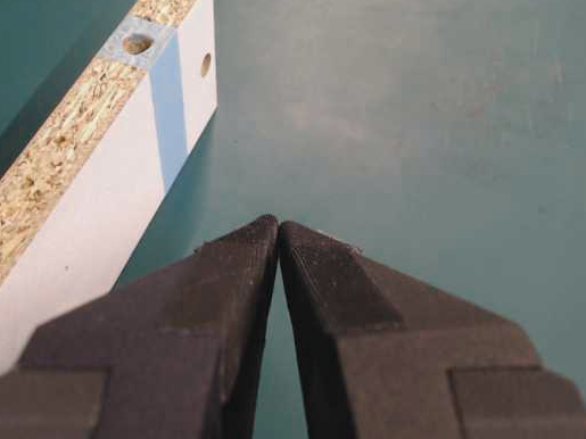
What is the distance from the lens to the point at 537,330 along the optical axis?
20.1cm

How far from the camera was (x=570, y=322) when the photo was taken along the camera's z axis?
20.4 centimetres

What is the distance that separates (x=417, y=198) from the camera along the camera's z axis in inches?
8.77

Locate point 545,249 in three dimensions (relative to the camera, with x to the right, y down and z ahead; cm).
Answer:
(7.4, 0.9, 21.6)

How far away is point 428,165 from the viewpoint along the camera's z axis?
0.230m

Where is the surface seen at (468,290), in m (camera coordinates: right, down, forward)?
(0.049, 0.020, 0.207)

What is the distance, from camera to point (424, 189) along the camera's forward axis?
225 mm

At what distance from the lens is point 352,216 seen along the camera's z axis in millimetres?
218

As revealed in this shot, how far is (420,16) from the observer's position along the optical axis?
0.877 ft

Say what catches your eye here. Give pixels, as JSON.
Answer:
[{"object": "board", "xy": [82, 224]}]

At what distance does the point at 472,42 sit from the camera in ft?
0.859
